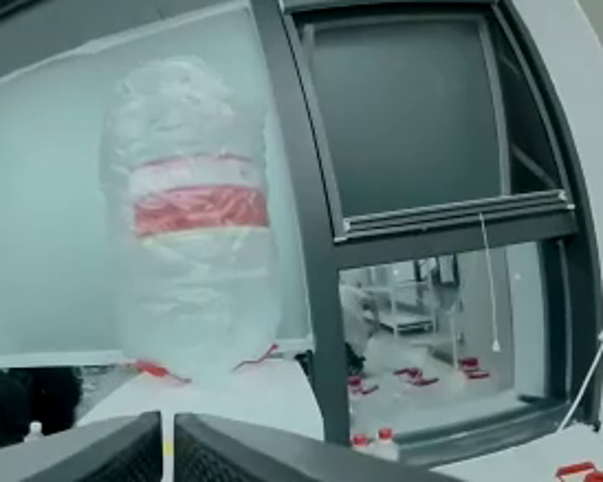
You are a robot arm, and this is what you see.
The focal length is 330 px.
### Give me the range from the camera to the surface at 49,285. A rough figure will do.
~950mm.

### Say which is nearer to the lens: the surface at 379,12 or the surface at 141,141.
The surface at 141,141.

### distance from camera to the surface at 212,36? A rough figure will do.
~1140mm.

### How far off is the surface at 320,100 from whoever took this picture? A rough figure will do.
~1178mm.

